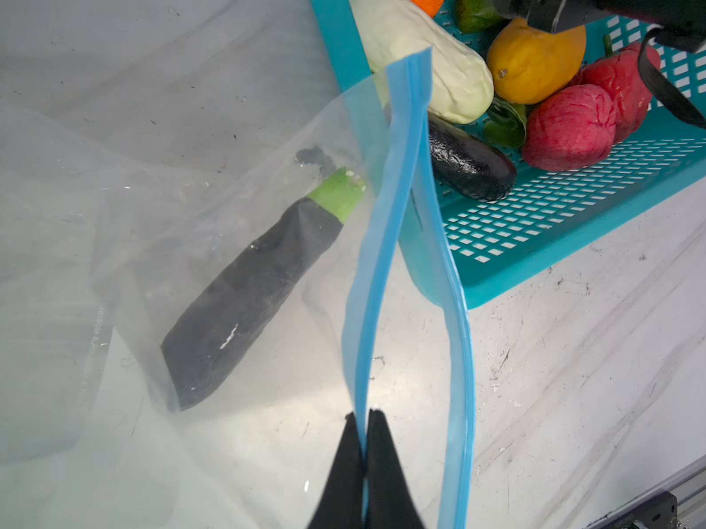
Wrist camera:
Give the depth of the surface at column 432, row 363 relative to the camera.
roughly 27.8 centimeters
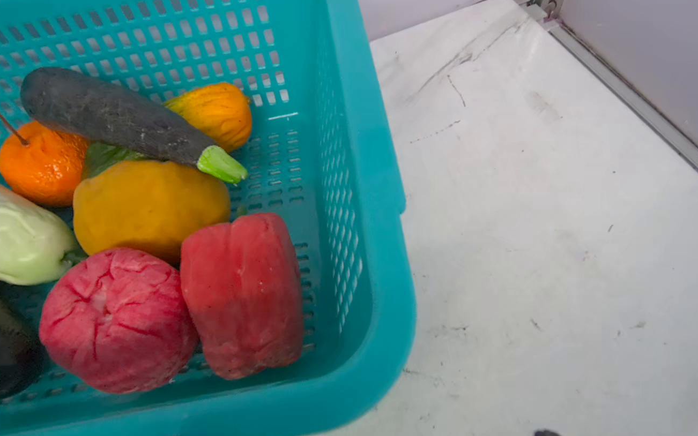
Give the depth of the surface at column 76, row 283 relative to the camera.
roughly 16.8 centimeters
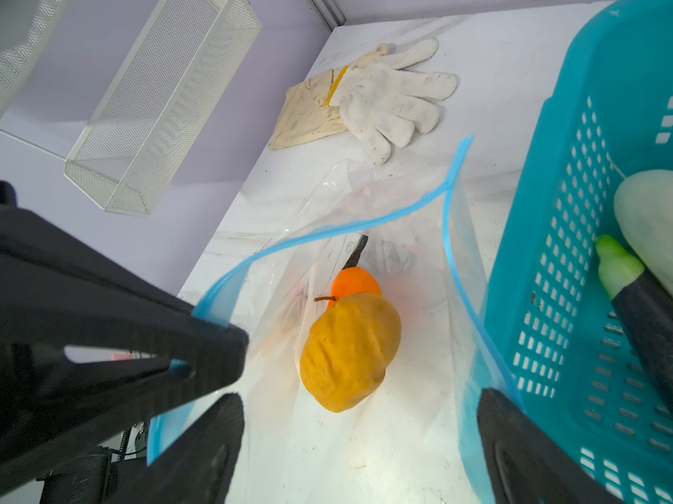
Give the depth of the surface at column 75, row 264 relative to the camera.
roughly 8.6 centimeters
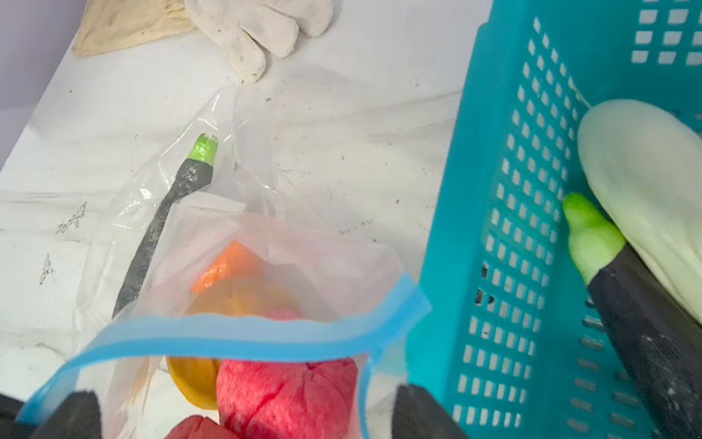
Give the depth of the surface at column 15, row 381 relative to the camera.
roughly 41.2 centimeters
